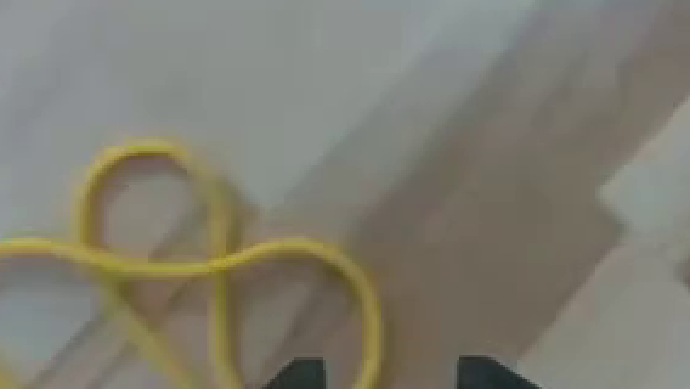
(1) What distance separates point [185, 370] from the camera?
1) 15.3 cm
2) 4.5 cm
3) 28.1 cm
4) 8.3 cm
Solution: 1) 15.3 cm
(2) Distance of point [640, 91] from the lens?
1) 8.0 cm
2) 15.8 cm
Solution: 2) 15.8 cm
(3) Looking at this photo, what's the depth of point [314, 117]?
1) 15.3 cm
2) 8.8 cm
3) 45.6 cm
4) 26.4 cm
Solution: 1) 15.3 cm
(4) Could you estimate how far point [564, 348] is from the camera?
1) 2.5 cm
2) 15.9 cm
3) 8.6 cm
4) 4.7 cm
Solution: 2) 15.9 cm
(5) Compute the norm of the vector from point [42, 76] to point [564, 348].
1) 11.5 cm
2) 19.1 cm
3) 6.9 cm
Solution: 1) 11.5 cm
